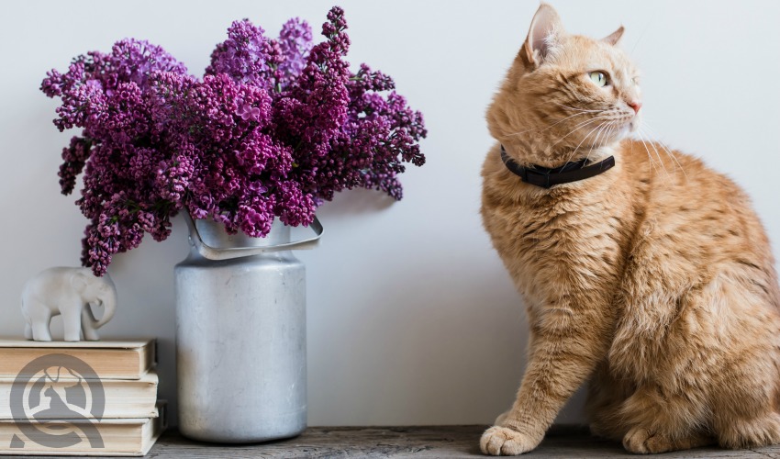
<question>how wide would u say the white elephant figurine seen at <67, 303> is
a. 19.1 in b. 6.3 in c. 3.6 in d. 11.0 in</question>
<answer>c</answer>
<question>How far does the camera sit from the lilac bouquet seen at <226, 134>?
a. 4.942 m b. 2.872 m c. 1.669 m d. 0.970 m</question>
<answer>d</answer>
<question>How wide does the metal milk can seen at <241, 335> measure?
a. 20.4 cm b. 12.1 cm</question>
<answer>b</answer>
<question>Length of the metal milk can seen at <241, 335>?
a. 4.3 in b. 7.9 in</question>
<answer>b</answer>
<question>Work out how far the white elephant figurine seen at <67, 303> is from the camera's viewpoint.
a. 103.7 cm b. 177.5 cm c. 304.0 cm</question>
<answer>a</answer>
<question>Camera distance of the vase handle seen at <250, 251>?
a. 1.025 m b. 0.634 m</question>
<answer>a</answer>
